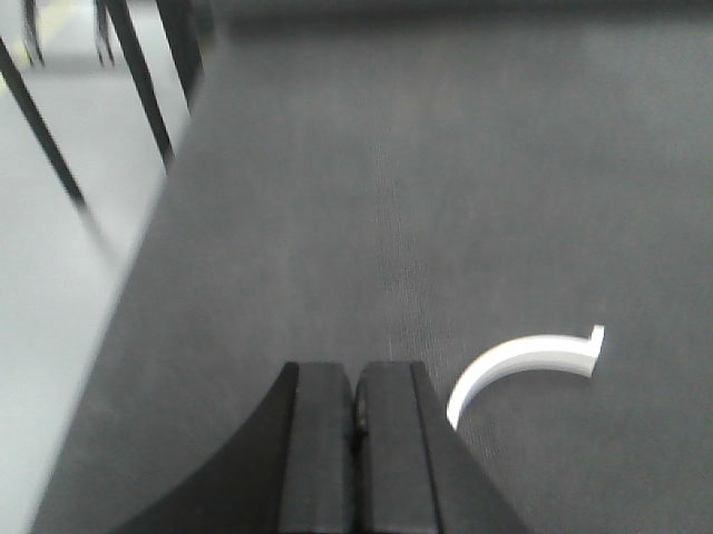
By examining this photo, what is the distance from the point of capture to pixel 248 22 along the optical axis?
0.810 m

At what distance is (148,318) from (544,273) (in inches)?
13.48

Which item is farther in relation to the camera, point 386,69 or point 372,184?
point 386,69

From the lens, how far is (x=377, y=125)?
0.643 metres

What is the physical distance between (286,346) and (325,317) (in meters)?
0.041

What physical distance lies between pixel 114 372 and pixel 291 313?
5.75 inches

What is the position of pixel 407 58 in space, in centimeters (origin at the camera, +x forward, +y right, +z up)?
(75.2, 8.5, 25.1)

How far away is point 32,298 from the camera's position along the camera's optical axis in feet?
4.572

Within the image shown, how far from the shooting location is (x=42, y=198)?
5.446 feet

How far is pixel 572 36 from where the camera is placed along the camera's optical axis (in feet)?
2.534

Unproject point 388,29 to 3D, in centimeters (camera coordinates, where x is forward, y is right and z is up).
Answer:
(81.4, 6.4, 31.4)

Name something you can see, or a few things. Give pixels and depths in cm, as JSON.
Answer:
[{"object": "PVC pipe", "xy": [523, 363], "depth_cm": 41.1}]

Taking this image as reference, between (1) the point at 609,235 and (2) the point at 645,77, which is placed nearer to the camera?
(1) the point at 609,235

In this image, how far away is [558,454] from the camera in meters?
0.372

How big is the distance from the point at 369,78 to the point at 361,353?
0.417m

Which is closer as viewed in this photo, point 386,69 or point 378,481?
point 378,481

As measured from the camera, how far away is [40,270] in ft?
4.789

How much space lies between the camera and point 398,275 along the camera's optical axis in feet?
1.593
